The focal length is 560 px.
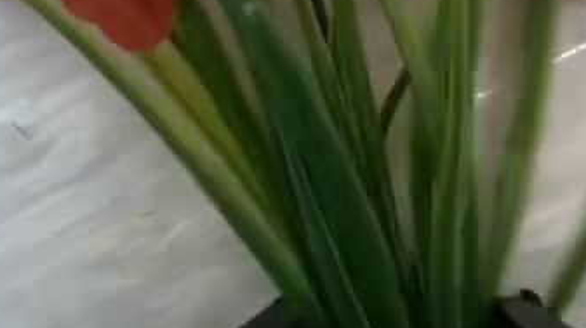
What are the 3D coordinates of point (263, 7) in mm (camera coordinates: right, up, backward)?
(-5, 25, -96)

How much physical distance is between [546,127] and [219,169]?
56mm

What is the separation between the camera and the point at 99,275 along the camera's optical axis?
103 millimetres

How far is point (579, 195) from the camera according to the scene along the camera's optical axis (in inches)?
3.68

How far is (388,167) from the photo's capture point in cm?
9.6

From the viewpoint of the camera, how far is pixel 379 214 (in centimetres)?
9.5

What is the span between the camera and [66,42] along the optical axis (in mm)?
101

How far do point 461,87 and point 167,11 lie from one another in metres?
0.050

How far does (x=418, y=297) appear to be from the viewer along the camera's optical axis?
0.095 metres

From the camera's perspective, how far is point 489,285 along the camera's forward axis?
0.094 m

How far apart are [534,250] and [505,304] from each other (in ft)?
0.035

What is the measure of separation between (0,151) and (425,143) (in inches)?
2.93

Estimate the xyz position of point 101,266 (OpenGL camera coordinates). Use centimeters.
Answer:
(-3.4, -1.9, -10.2)

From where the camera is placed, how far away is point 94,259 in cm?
10.2

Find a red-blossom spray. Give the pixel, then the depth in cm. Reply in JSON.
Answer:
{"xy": [357, 131], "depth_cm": 9.6}
